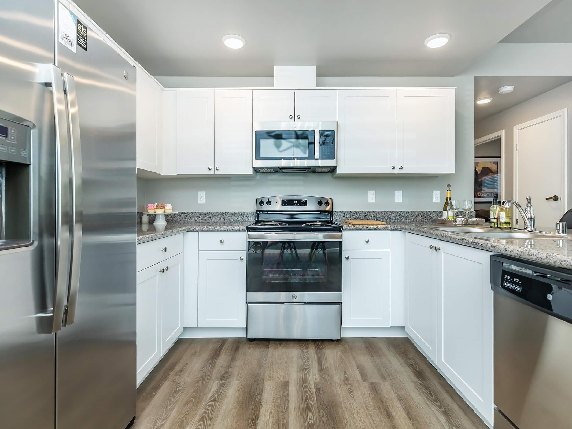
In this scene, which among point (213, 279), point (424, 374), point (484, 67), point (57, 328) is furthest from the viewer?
point (484, 67)

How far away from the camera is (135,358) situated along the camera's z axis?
1327 millimetres

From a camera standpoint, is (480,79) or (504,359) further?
(480,79)

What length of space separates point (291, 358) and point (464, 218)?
1.78m

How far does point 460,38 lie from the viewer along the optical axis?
2.16m

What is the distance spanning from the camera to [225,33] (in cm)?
205

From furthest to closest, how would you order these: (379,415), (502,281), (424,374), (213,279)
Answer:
(213,279), (424,374), (379,415), (502,281)

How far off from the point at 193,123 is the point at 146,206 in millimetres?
984

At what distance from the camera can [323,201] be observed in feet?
8.89

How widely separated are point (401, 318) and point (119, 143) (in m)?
2.27

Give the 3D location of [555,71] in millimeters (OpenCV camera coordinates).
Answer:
(2682, -1420, 2854)

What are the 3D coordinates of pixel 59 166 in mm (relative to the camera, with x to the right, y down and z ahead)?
(-678, -142, 818)

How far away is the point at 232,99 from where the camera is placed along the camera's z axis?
8.03 feet

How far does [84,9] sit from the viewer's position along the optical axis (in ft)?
5.85

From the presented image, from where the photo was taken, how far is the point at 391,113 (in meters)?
2.47

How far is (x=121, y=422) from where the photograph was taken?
3.96ft

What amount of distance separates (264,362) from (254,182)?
161 cm

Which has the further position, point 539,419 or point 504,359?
point 504,359

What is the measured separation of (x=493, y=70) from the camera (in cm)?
280

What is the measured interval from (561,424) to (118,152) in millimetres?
1835

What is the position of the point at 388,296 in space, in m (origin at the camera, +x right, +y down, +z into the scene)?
(0.82, 0.66, 2.26)

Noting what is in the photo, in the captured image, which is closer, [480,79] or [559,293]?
[559,293]

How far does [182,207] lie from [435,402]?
251 cm
